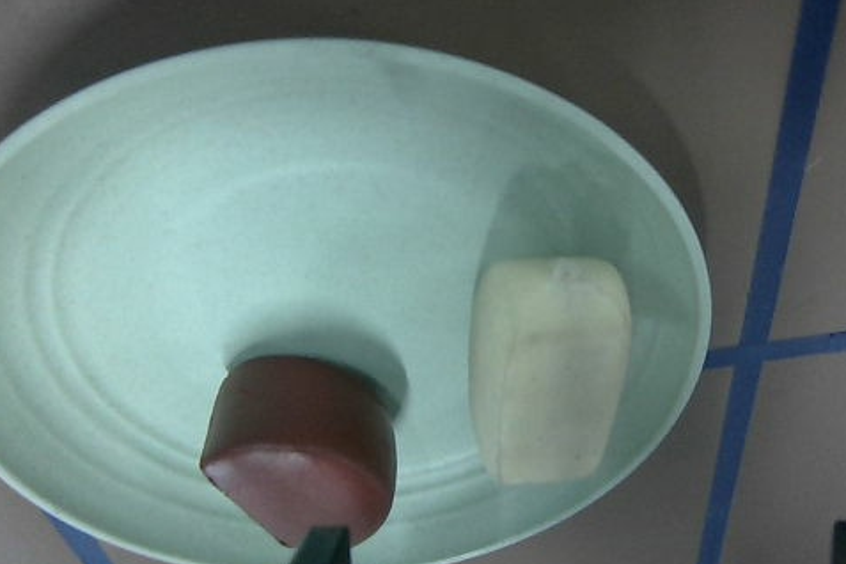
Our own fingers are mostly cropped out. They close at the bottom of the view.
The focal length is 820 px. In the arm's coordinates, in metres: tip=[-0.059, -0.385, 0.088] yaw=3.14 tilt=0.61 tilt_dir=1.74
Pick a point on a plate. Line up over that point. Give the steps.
Plate: pixel (307, 197)
Where the gripper would land: (546, 354)
Error right in the image ≈ -0.055 m
Error up in the image ≈ 0.027 m
Image right, in the arm's axes = (cos(yaw), sin(yaw)) = (cos(3.14), sin(3.14)) = (-1.000, 0.002)
Image up, in the arm's axes = (-sin(yaw), cos(yaw)) = (-0.002, -1.000)
Move = error right · image right + error up · image up = -0.055 · (-1.000, 0.002) + 0.027 · (-0.002, -1.000) = (0.055, -0.027) m
Target = tip + move = (-0.059, -0.385) + (0.055, -0.027) = (-0.004, -0.412) m
Length of the move = √(0.055² + (-0.027)²) = 0.061 m
Already lined up (within 0.02 m)? 0.061 ≥ 0.02, so no
